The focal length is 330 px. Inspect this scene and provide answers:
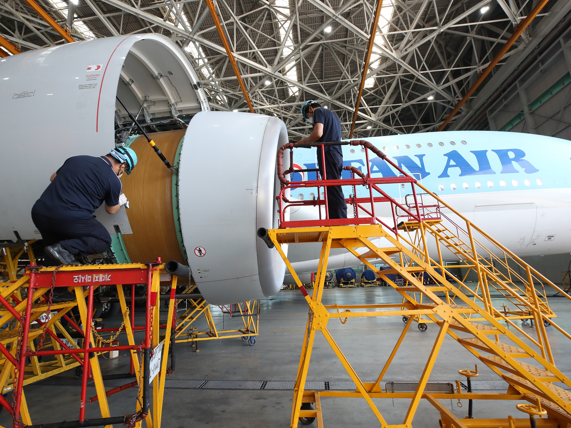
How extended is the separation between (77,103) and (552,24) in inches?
954

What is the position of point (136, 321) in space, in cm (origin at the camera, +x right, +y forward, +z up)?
(-685, 1484, -490)

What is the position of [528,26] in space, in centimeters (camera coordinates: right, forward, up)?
(1362, 1887, 1055)

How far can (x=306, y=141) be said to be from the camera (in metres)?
4.09

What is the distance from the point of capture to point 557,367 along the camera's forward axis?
19.2 ft

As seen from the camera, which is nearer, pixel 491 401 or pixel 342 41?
pixel 491 401

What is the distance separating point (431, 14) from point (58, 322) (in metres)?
24.9

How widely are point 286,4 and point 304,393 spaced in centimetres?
1957

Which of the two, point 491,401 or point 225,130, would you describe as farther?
point 491,401

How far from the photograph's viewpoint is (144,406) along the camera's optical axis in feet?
7.54

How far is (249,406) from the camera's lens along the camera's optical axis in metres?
4.21

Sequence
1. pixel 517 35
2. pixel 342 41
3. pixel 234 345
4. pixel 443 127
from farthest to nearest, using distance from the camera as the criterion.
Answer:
pixel 443 127 > pixel 342 41 > pixel 517 35 > pixel 234 345

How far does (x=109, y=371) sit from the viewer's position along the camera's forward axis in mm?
6303

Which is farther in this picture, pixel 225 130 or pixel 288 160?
pixel 288 160

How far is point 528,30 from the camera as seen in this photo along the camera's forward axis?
65.2 feet

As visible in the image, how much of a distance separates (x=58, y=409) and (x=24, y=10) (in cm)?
2143

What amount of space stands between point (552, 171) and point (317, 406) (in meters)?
10.5

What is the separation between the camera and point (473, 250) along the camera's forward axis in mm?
5771

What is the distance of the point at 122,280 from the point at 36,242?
6.71 feet

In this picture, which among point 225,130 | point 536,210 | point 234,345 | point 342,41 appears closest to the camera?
point 225,130

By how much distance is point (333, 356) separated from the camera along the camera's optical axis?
21.2ft

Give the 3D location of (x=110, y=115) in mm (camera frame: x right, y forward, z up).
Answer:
(-1762, 3245, 996)

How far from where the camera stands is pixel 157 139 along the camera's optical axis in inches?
155
